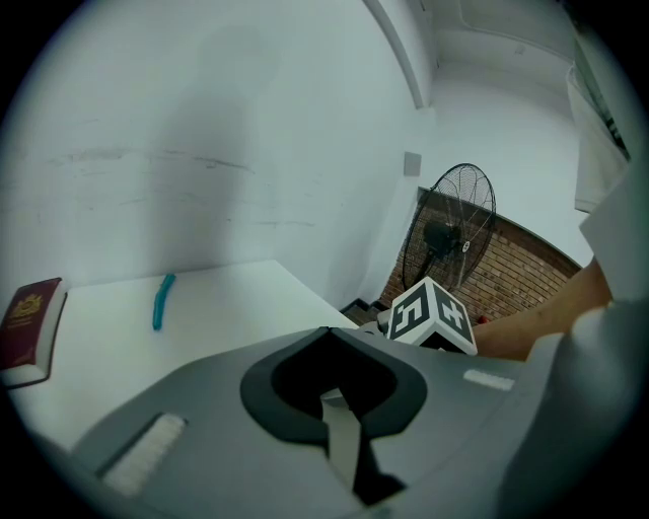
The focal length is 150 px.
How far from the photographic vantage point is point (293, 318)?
0.32 metres

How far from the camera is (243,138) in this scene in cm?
29.0

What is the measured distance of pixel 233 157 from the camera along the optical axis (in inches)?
11.71

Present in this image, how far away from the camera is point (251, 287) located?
36.3cm

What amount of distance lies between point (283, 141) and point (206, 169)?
0.738 ft

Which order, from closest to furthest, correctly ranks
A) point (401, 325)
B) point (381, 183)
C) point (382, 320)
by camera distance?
point (401, 325) < point (382, 320) < point (381, 183)

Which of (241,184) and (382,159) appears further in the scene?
(382,159)

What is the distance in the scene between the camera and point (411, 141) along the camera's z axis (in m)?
1.04

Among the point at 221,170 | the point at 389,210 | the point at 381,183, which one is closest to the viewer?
the point at 221,170

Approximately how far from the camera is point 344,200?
70.7 centimetres

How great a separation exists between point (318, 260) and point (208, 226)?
513 millimetres

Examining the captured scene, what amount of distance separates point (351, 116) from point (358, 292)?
143.4 centimetres

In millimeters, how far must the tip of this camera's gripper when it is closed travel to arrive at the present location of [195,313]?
289

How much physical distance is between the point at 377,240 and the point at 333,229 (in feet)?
2.37

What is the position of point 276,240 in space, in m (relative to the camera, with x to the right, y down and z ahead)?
(-0.169, -0.059, 0.511)

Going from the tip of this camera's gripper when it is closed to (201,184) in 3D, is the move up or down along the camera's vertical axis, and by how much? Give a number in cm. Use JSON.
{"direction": "up", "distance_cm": 21.9}

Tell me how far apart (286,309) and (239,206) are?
0.29 meters

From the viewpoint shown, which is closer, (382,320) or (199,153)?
(382,320)

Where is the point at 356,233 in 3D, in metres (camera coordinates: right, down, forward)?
(0.196, -0.154, 0.951)

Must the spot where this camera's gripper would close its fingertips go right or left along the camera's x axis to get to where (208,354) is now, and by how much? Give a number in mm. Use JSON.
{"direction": "left", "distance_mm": 191}

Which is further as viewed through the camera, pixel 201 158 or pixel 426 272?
pixel 426 272

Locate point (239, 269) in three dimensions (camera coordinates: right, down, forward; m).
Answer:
(-0.249, 0.033, 0.411)

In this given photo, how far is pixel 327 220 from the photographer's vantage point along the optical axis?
67.7 cm

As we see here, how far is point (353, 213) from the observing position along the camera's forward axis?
0.83 metres

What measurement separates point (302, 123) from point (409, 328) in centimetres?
55.8

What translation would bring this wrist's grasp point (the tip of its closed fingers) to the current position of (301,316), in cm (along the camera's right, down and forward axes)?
(-6.2, 8.1, 22.2)

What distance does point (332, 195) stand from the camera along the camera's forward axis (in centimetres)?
62.8
